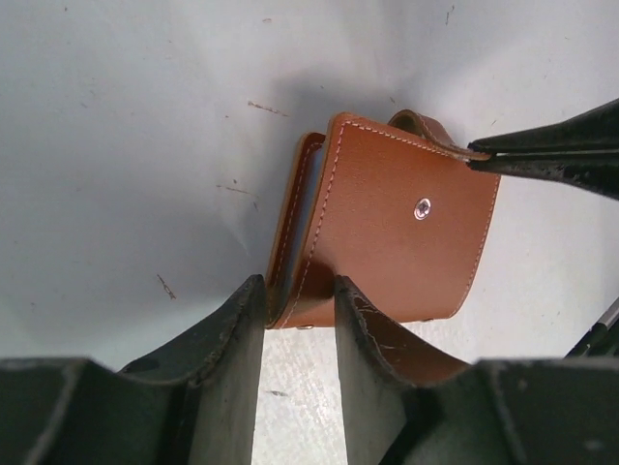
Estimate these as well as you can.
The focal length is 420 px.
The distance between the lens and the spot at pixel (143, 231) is 0.125 m.
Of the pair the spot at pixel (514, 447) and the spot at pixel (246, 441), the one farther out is the spot at pixel (246, 441).
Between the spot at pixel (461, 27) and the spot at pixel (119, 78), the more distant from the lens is the spot at pixel (461, 27).
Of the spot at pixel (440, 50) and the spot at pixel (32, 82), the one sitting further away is the spot at pixel (440, 50).
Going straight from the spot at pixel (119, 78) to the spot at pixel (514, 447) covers 0.120 m.
